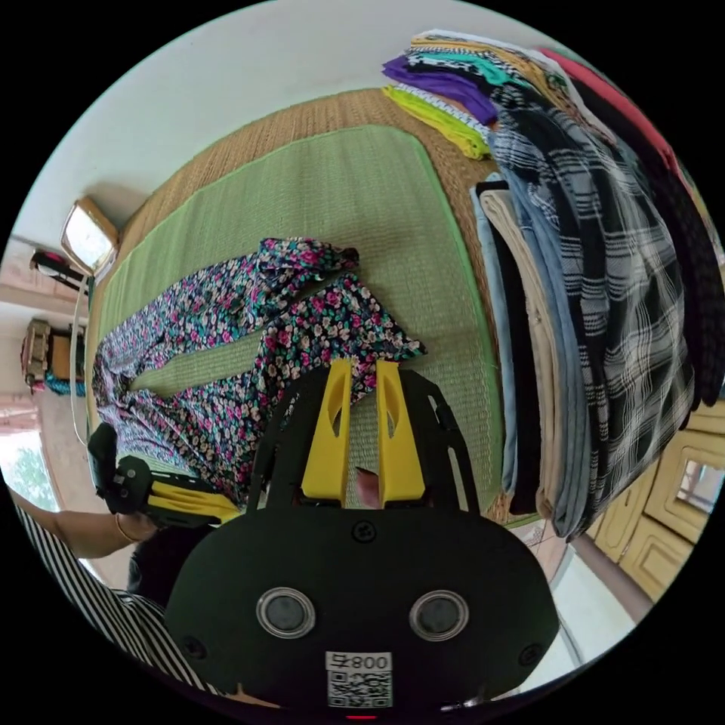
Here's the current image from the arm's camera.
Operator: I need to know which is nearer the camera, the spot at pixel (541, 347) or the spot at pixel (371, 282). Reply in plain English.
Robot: The nearer one is the spot at pixel (541, 347).
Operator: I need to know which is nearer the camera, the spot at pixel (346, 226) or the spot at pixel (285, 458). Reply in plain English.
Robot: The nearer one is the spot at pixel (285, 458).
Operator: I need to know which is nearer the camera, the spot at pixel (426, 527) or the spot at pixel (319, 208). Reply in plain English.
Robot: The nearer one is the spot at pixel (426, 527).
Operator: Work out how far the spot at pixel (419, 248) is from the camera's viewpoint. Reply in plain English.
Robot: Maybe 21.0 cm.
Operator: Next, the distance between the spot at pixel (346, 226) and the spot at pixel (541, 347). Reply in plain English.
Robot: I'd say 24.2 cm.
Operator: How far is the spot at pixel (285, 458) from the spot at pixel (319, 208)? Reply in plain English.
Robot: I get 29.4 cm.
